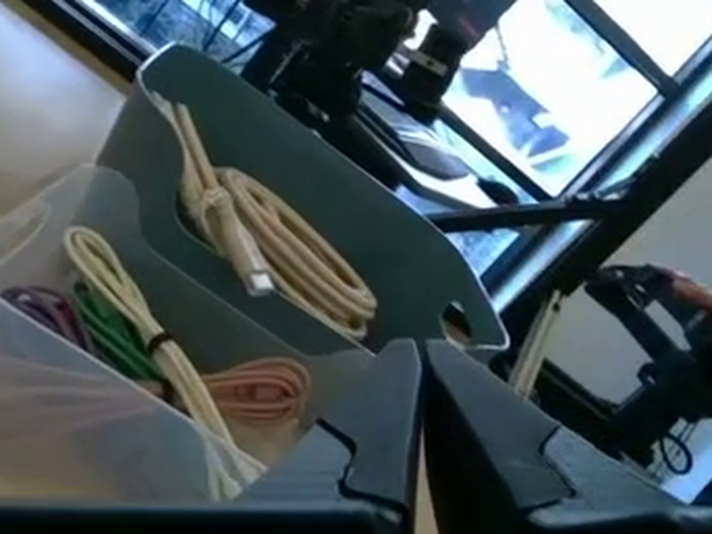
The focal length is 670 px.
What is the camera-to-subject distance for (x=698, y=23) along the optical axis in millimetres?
3358

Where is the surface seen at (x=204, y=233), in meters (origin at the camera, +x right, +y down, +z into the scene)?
(-0.077, -0.017, 0.342)

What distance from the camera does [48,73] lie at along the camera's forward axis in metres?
0.58

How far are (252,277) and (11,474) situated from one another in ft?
0.44

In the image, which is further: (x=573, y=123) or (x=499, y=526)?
(x=573, y=123)

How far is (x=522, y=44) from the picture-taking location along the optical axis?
11.331 feet

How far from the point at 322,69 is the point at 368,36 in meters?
0.17

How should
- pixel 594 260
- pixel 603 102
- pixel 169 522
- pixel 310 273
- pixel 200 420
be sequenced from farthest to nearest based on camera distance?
pixel 603 102 → pixel 594 260 → pixel 310 273 → pixel 200 420 → pixel 169 522

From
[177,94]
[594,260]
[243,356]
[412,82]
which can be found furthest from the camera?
[594,260]

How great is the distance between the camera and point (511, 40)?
3.45 metres

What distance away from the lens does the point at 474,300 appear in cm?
48.5

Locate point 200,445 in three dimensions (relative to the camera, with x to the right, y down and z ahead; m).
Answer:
(-0.059, 0.067, 0.255)

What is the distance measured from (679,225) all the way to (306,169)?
3.13m

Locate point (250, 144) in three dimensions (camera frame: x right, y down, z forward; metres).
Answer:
(-0.075, -0.087, 0.476)

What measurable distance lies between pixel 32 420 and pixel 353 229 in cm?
30.3

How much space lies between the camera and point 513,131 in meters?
3.64

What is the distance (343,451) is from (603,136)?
3880 millimetres

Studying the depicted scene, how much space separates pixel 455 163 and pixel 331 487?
4.358 feet

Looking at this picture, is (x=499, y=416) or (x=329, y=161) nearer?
(x=499, y=416)

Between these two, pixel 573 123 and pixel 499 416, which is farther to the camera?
pixel 573 123

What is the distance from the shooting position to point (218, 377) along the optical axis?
0.32 meters

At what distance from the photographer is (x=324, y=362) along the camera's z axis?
37.6cm

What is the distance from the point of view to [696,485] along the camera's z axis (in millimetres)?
835
